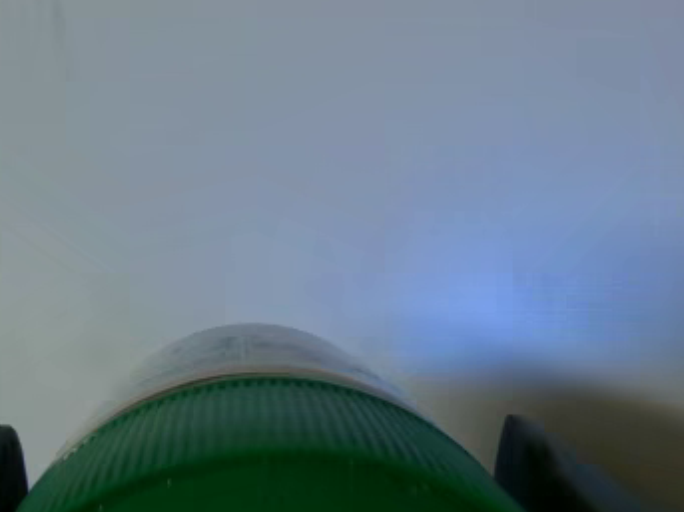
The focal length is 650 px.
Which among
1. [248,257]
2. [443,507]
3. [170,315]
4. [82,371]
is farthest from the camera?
[82,371]

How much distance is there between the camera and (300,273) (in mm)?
237

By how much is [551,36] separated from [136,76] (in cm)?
12.3

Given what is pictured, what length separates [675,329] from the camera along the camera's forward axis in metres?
0.22

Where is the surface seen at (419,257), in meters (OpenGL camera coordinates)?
(0.025, -0.001, -0.223)

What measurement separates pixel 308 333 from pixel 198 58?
112 mm

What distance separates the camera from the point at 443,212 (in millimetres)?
210

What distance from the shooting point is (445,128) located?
19.4 cm

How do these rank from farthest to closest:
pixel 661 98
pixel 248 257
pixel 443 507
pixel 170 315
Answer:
pixel 170 315
pixel 248 257
pixel 661 98
pixel 443 507

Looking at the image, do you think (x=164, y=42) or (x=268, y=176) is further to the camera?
(x=268, y=176)

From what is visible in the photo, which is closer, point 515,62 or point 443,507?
point 443,507

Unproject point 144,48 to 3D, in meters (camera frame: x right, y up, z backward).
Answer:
(-0.063, 0.066, -0.197)

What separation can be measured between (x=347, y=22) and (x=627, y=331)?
0.13 meters

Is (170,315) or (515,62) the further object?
(170,315)

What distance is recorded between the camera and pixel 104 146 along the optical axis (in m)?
0.22

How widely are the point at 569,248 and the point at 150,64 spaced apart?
0.467 feet

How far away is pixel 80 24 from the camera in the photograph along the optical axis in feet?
0.65

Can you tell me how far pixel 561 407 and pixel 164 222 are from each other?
15.9 cm

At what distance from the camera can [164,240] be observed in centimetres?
24.1

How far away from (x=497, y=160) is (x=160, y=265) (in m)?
0.13

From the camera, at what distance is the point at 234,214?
227 millimetres

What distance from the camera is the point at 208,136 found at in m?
0.21

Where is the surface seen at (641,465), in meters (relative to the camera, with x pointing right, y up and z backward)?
(0.107, -0.076, -0.252)
